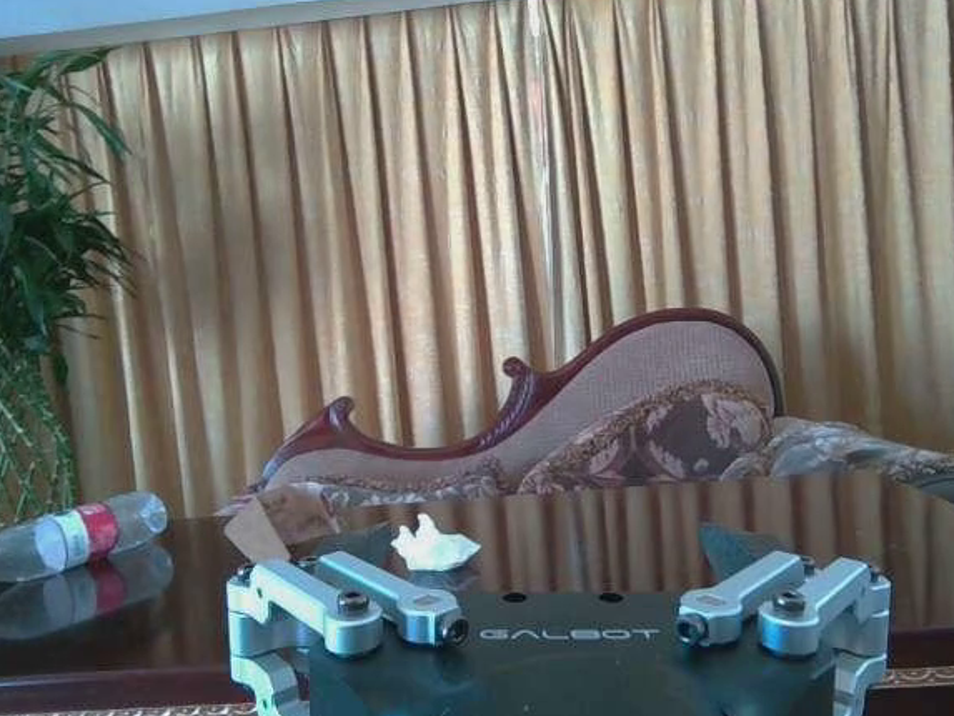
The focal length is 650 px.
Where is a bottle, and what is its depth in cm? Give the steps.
Position in the image: (35, 548)
Edge pixels: (67, 511), (84, 563)
Size in the image = √((84 - 67)² + (563 - 511)²) = 55 px
Physical size ≈ 6.1 cm
Distance from the camera = focal length · physical size / size in the image = 650 · 6.1 / 55 = 72.1 cm
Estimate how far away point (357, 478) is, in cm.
197.9
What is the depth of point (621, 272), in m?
2.593
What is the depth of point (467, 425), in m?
2.626
